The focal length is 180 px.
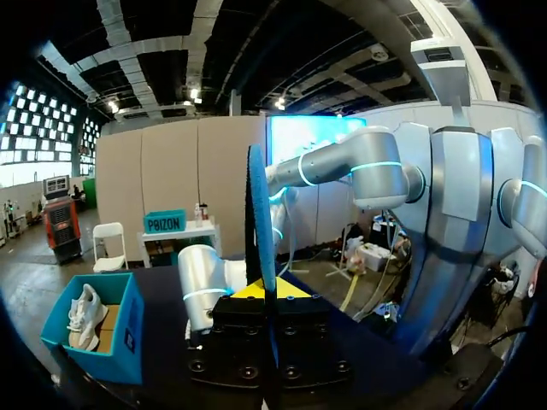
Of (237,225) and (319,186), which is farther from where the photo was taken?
(319,186)

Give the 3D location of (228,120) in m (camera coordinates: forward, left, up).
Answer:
(1.887, 0.504, 1.031)

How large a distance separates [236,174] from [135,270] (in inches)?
60.52

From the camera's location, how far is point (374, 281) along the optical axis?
5.876 feet

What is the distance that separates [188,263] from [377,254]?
2301mm

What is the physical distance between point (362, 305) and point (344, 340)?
1375 mm

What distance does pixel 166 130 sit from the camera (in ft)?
5.733

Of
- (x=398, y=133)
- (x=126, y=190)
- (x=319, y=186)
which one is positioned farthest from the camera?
(x=319, y=186)

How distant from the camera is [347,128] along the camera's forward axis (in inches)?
66.76

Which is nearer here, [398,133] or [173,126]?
[398,133]

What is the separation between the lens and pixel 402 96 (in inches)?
170.98

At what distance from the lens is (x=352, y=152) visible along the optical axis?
344 mm

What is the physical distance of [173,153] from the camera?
1824 millimetres

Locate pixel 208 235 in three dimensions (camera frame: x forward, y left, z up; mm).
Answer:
(1714, 636, -259)

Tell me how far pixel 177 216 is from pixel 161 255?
428 mm

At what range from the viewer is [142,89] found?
12.461ft

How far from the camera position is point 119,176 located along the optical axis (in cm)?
164.7
